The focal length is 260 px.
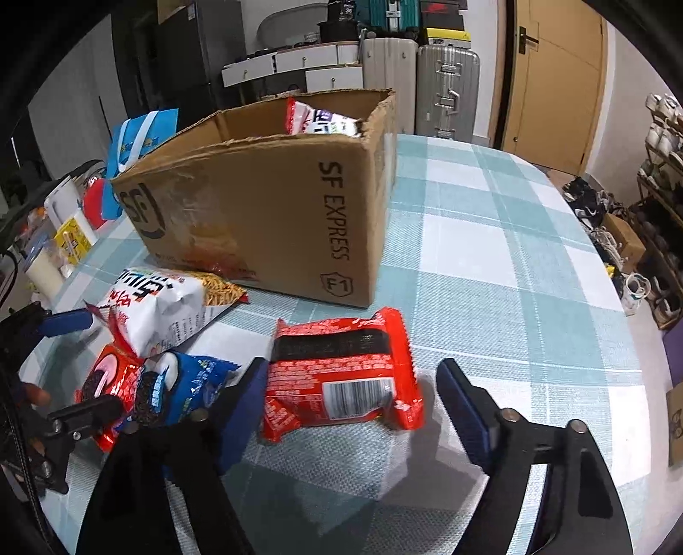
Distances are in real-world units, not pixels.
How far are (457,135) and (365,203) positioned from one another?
5.119 ft

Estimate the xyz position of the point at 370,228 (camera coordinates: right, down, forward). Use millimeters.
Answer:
(7, -29, 110)

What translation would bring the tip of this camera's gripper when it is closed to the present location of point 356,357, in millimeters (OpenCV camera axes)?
(0, -10, -19)

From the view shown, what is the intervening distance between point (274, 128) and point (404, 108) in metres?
1.395

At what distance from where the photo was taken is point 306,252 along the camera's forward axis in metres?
0.129

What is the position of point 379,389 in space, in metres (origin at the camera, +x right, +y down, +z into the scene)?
(0.011, 0.039, 0.104)

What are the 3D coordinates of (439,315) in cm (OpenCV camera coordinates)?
(5.2, 1.2, 15.4)

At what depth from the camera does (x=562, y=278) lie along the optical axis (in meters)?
0.167

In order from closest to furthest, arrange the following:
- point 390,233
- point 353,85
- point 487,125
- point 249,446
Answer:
point 249,446, point 390,233, point 353,85, point 487,125

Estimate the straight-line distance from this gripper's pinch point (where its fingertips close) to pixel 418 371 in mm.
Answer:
34

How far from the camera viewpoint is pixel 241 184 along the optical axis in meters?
0.103

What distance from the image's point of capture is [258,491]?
94 mm

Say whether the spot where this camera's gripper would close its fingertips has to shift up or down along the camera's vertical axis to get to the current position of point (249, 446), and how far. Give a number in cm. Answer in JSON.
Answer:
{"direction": "down", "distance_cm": 3.9}

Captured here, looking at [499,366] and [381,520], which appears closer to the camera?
[381,520]

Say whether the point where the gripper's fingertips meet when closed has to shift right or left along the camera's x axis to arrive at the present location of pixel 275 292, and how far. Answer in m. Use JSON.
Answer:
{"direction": "left", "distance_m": 0.054}

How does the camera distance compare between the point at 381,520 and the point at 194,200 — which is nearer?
the point at 381,520

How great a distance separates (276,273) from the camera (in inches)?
5.90

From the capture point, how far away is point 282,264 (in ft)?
0.463

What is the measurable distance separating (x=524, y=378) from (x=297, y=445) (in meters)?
0.128

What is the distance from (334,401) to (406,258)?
0.389ft

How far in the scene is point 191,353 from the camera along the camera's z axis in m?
0.144

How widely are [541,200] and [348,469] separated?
34.1 centimetres

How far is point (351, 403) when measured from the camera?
10.3 cm

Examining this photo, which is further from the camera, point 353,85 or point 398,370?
point 353,85

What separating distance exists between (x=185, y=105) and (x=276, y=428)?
2356mm

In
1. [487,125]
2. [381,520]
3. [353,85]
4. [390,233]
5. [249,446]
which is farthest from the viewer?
[487,125]

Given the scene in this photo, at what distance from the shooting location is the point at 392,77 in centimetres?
106.6
